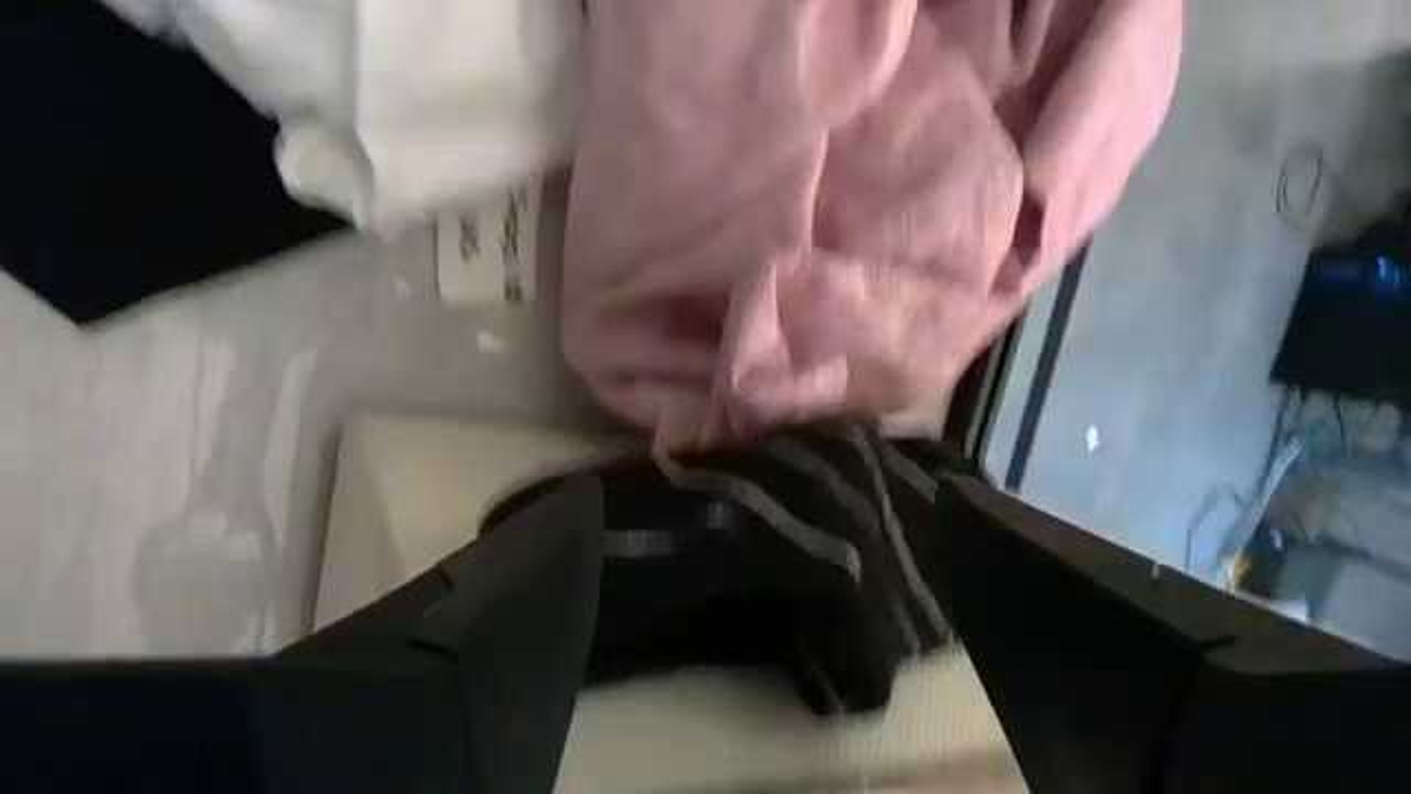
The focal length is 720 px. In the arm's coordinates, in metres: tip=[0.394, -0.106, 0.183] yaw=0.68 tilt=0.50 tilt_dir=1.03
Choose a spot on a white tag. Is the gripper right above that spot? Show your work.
White tag: at (488, 234)
Going straight down, the gripper lands at: (509, 360)
Offset right in the picture ≈ -0.006 m
Offset up in the picture ≈ 0.046 m
Picture right, in the arm's axes = (cos(yaw), sin(yaw)) = (cos(0.68), sin(0.68)) = (0.778, 0.629)
Picture up, in the arm's axes = (-sin(yaw), cos(yaw)) = (-0.629, 0.778)
Move = offset right × picture right + offset up × picture up = -0.006 × (0.778, 0.629) + 0.046 × (-0.629, 0.778) = (-0.034, 0.032) m
Goal = tip + move = (0.394, -0.106) + (-0.034, 0.032) = (0.360, -0.074) m
Distance to move = √((-0.034)² + 0.032²) = 0.047 m
Lined up (within 0.02 m)? 0.047 ≥ 0.02, so no
